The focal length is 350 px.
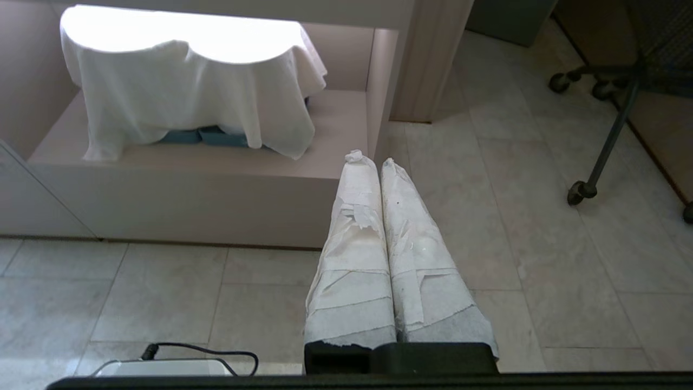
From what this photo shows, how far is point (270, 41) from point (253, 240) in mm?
616

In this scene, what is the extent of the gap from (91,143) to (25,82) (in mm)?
185

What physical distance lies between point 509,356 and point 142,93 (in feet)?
3.99

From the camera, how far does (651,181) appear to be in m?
1.53

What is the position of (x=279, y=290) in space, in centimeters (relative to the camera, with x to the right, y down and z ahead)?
(-22.0, 29.6, 111.0)

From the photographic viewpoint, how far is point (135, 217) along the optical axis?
101.5 cm

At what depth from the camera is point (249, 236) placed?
1104mm

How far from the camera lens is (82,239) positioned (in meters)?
1.15

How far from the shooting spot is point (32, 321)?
1.00 m

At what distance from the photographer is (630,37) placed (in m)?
1.69

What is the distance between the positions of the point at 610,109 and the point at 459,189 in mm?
1051

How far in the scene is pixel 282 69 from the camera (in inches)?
29.40

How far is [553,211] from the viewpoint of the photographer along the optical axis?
54.84 inches

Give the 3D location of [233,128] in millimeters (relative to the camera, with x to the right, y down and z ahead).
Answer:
(-278, -163, 850)

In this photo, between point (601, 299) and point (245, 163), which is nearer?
point (245, 163)

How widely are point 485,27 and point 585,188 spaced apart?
1.22 m

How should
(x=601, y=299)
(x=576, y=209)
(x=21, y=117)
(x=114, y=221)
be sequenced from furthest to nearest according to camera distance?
(x=576, y=209), (x=601, y=299), (x=114, y=221), (x=21, y=117)

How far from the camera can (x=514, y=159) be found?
1521 mm

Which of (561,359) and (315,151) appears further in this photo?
(561,359)

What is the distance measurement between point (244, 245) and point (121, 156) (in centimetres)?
46.8

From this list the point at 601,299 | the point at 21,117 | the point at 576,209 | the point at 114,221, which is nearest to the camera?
the point at 21,117

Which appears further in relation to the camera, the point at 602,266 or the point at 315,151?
the point at 602,266

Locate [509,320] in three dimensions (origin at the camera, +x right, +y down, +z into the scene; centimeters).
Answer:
(51.7, 40.0, 112.9)
